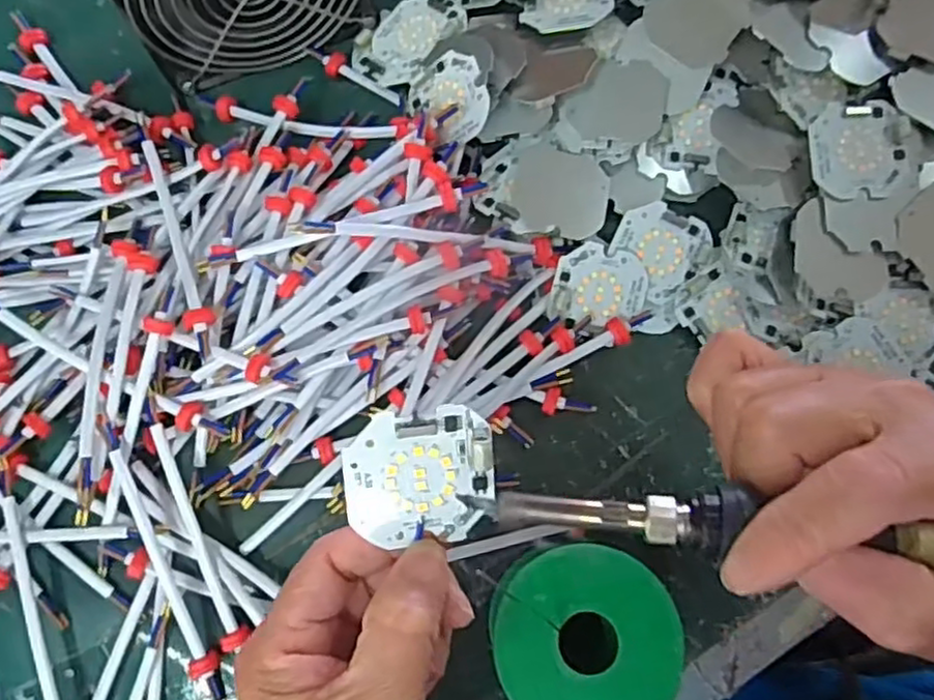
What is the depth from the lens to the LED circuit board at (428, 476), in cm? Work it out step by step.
Edges: (342, 474), (495, 474)
Real size across the view ≈ 4.8 cm
Size in pixels = 495 − 342 = 153 px
Focal length ≈ 720 px
Depth = focal length × real size / size in pixels = 720 × 4.8 / 153 = 22.6 cm
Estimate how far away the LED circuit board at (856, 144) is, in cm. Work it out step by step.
Edges: (808, 149), (919, 149)
Real size across the view ≈ 5.2 cm
Size in pixels = 919 − 808 = 111 px
Depth = focal length × real size / size in pixels = 720 × 5.2 / 111 = 33.7 cm
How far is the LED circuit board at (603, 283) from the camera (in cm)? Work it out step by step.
Edges: (552, 284), (648, 284)
Real size across the view ≈ 4.7 cm
Size in pixels = 648 − 552 = 96 px
Depth = focal length × real size / size in pixels = 720 × 4.7 / 96 = 35.2 cm
